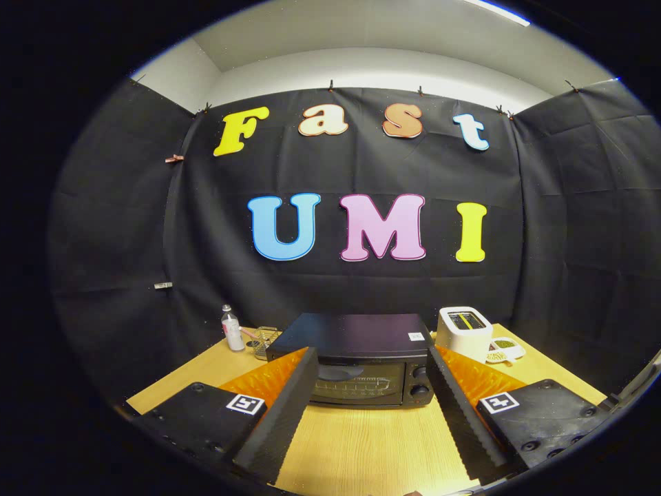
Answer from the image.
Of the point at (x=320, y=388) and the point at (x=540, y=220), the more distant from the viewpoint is the point at (x=540, y=220).
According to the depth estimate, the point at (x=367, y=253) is 36.8 in from the camera.
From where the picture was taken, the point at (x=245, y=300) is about 37.2 in away.
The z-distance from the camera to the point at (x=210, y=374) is 19.9 in.
